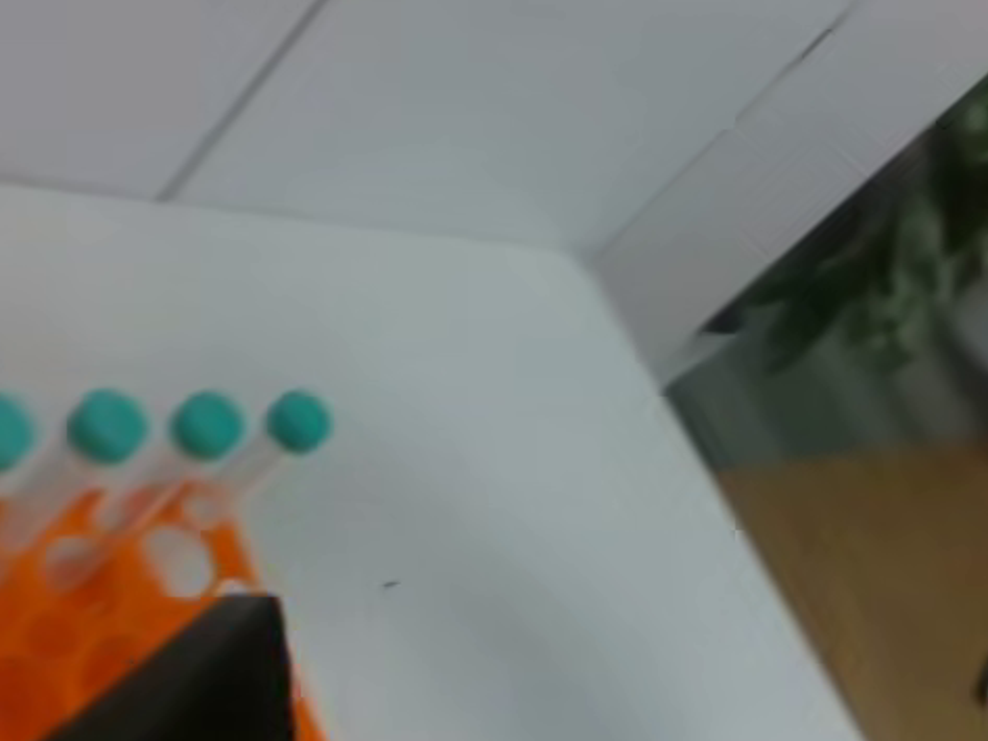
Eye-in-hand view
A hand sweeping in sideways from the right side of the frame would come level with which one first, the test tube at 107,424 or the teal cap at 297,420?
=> The teal cap
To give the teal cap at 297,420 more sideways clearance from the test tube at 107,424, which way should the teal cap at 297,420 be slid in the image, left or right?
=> Right
